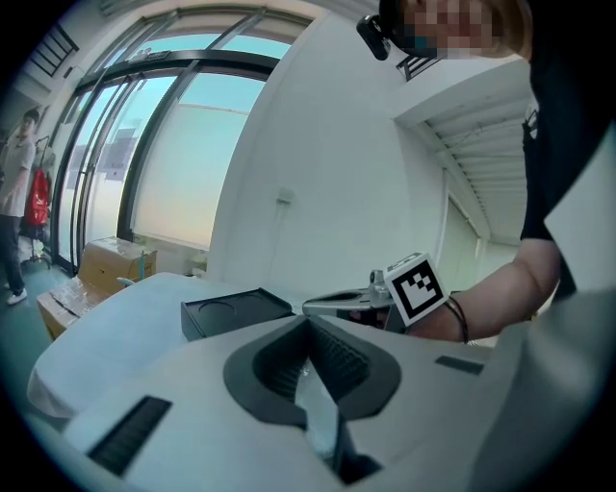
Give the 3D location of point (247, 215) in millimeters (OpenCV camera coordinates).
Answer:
(-359, -174, 811)

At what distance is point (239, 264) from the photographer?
0.83 m

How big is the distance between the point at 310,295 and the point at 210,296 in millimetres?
450

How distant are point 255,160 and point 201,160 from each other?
0.61 meters

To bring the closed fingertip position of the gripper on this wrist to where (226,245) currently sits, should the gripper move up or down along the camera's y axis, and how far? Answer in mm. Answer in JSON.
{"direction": "up", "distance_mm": 51}

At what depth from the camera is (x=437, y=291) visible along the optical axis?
13.2cm

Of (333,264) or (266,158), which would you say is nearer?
(266,158)

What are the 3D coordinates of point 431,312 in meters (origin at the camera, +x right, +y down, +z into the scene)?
(0.155, 0.086, 0.141)

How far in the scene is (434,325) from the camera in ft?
0.48

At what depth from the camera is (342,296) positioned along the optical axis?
0.24 metres

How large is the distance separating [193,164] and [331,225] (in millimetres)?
1222

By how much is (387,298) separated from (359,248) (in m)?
0.97

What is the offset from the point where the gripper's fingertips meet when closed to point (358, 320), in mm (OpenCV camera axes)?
(56, 44, 60)

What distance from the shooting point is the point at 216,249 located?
757 millimetres

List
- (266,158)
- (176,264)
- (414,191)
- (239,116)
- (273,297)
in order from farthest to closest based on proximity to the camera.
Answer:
1. (414,191)
2. (176,264)
3. (239,116)
4. (266,158)
5. (273,297)

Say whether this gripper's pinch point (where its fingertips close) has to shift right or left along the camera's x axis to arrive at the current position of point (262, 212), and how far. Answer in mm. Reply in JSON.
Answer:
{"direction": "left", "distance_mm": 285}

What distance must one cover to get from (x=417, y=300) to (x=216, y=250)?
0.90 meters

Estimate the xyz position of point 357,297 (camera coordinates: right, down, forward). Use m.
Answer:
(0.074, 0.079, 0.206)

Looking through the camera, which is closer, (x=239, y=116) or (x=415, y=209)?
(x=239, y=116)

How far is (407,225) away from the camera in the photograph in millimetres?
1239

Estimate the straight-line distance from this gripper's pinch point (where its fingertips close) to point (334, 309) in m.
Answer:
0.08

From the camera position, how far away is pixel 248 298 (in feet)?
1.27

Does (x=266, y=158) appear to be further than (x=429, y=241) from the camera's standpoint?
No

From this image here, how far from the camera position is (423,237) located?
1.35 m

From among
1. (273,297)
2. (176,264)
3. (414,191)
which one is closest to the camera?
(273,297)

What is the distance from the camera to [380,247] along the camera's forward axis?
115.1cm

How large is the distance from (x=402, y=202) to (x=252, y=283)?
1.43m
